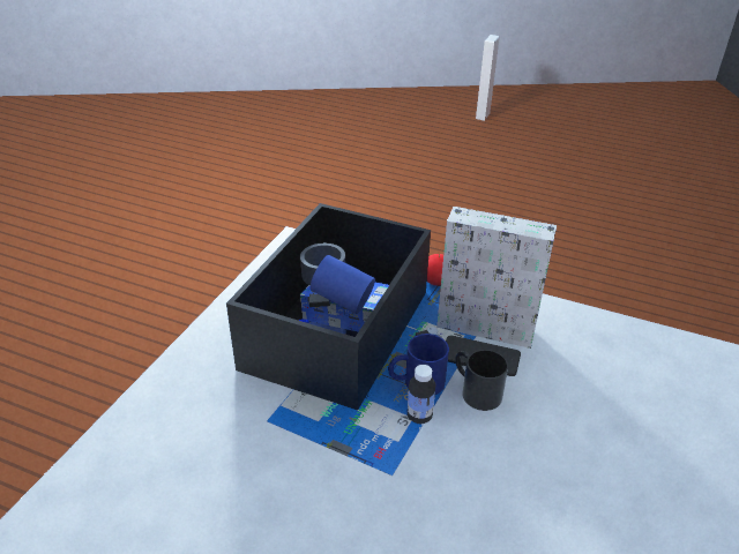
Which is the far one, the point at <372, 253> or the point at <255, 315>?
the point at <372, 253>

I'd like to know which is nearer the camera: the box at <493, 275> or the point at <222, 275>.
the box at <493, 275>

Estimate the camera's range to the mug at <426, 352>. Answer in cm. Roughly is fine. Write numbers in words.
one hundred thirty-five centimetres

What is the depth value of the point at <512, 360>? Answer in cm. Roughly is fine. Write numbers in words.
one hundred thirty-nine centimetres

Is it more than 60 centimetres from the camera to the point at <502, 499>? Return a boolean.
true

